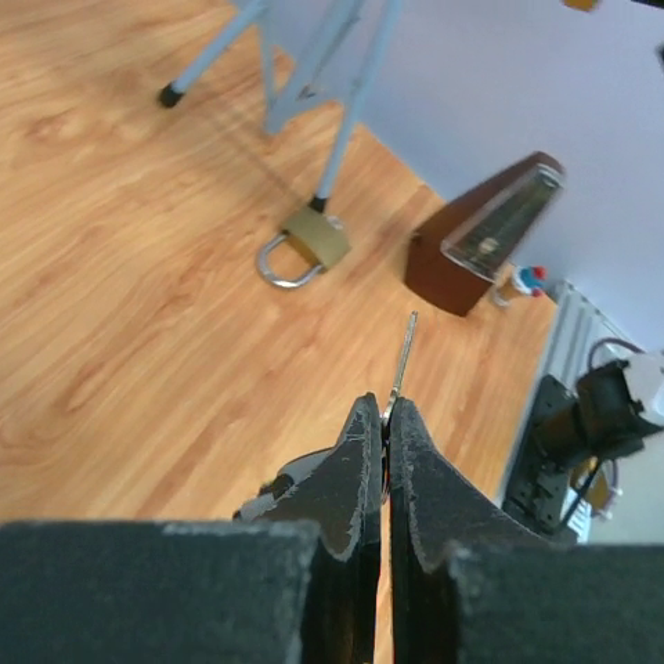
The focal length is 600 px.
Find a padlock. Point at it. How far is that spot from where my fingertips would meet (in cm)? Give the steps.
Where the fingertips would meet: pixel (387, 408), depth: about 14.9 cm
Padlock: pixel (314, 234), depth: about 63.9 cm
Ahead = object depth - fingertip depth = 63.9 - 14.9 = 49.0 cm
Right of the fingertips: about -8.2 cm
Down from the fingertips: about -12.7 cm
Total distance = sqrt(ahead^2 + right^2 + down^2) = sqrt(49.0^2 + (-8.2)^2 + (-12.7)^2) = 51.3 cm
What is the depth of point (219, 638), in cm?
3.1
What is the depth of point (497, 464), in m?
0.649
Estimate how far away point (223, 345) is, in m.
0.528
